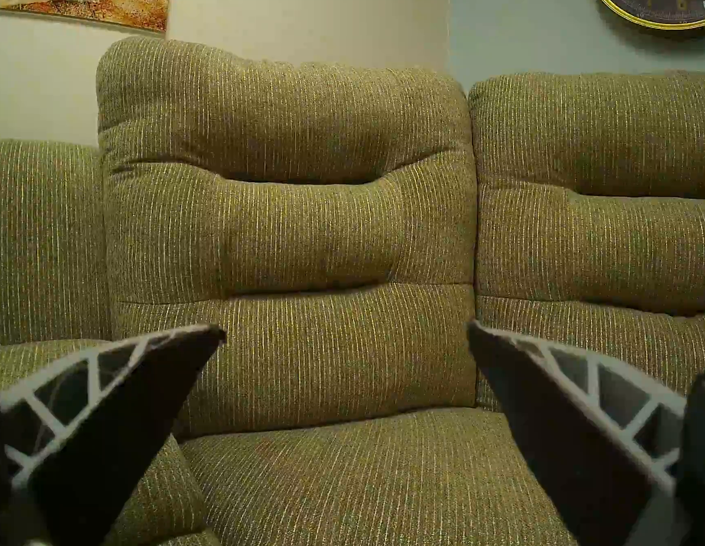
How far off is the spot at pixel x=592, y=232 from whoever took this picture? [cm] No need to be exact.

approx. 66 cm

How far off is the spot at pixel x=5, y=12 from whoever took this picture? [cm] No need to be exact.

approx. 66 cm

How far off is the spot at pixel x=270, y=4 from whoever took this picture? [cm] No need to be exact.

approx. 107 cm

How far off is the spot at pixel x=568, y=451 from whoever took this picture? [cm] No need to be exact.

approx. 7 cm

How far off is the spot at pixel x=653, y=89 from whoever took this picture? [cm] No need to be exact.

approx. 63 cm

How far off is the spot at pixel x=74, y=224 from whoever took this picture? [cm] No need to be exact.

approx. 61 cm

